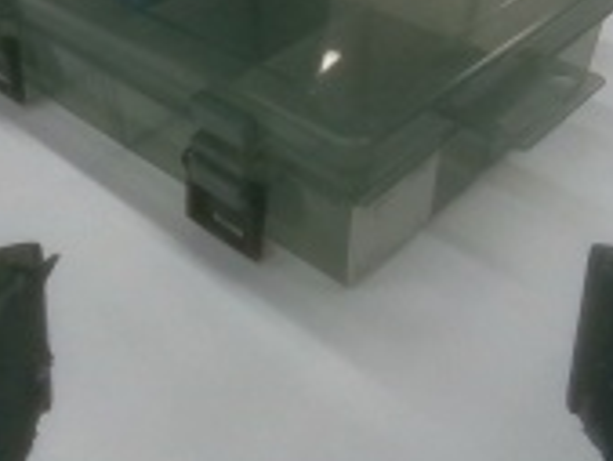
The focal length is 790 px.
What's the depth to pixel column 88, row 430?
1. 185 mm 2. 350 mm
1

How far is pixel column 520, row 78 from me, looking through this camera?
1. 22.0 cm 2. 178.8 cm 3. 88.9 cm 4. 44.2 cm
1

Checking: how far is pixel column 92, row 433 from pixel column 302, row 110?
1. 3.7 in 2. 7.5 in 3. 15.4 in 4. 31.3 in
1

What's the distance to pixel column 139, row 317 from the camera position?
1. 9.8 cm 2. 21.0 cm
2

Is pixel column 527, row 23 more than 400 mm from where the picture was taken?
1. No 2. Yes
1

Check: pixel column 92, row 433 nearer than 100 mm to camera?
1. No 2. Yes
1

